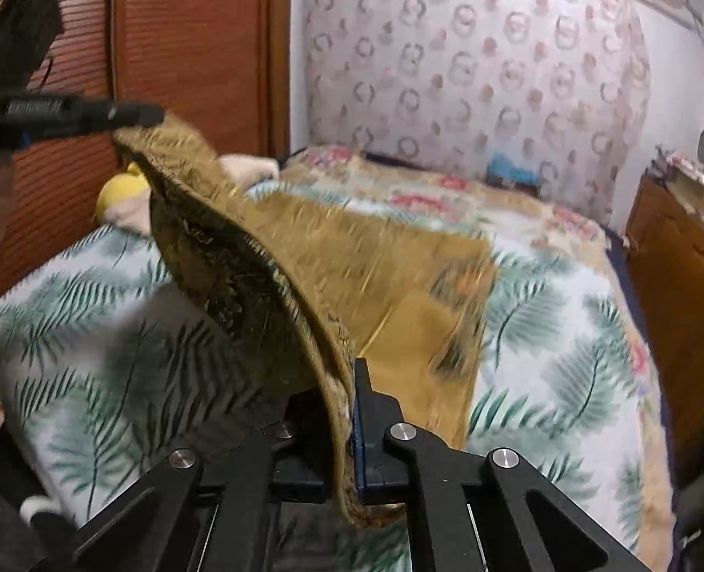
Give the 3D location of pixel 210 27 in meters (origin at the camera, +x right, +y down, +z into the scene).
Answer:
(-0.494, -0.920, 0.831)

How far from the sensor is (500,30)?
137.2 centimetres

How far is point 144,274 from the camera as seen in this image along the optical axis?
30.8cm

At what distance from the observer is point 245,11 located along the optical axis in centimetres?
92.2

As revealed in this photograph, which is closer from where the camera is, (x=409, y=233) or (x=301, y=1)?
(x=409, y=233)

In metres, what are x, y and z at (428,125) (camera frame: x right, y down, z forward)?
(0.493, -1.018, 1.900)

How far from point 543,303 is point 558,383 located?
10.3 centimetres

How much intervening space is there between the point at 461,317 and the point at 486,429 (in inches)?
3.55

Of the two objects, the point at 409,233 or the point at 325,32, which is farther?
the point at 325,32

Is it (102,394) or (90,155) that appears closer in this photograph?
(102,394)

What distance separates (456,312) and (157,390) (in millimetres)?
235

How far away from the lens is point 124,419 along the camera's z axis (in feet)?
0.580

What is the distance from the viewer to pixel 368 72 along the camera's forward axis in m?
1.840

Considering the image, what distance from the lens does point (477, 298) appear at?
0.273m

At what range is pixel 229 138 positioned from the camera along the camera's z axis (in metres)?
1.160

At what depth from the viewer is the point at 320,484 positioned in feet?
0.221

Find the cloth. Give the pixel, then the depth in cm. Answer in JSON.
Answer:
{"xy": [371, 256], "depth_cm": 31.0}

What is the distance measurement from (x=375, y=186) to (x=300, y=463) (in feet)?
4.291

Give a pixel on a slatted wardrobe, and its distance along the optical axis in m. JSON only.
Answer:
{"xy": [199, 41], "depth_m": 0.821}
